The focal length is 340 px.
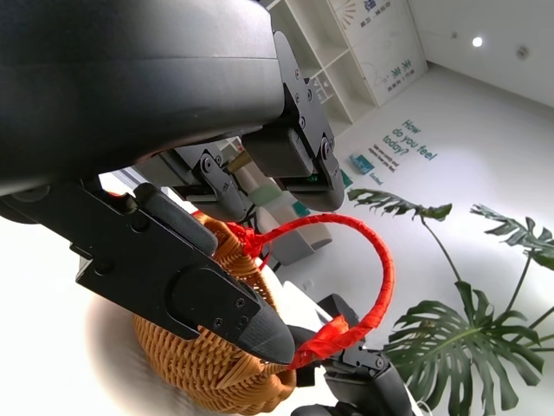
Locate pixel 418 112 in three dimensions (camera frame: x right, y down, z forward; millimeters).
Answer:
(1516, -1063, 3783)

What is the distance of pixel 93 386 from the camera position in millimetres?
246

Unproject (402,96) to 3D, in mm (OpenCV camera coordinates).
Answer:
(1440, -1334, 4086)

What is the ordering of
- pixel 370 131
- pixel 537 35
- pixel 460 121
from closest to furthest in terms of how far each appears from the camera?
pixel 537 35 < pixel 460 121 < pixel 370 131

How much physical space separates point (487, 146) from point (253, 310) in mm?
3550

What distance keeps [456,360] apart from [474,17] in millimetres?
2974

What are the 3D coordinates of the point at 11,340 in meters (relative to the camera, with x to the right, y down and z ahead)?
(-0.174, 0.085, 0.219)

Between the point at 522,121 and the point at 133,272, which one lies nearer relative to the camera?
the point at 133,272

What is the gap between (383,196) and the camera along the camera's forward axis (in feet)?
7.086

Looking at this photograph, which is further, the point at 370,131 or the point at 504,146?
the point at 370,131

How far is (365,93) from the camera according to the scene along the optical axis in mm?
4249

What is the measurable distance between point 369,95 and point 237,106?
14.810 ft

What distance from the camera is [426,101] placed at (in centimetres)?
380.9

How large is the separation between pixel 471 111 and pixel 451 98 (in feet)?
1.083

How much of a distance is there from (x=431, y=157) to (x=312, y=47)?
1.768m

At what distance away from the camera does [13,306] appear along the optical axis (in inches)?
9.22

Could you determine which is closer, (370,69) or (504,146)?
(504,146)

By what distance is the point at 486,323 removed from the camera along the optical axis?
56.77 inches

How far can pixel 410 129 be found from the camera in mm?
3707

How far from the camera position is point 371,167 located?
3.709 meters

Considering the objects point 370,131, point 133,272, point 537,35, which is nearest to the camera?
point 133,272

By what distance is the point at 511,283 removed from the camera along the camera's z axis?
94.03 inches

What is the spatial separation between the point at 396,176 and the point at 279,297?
9.919ft
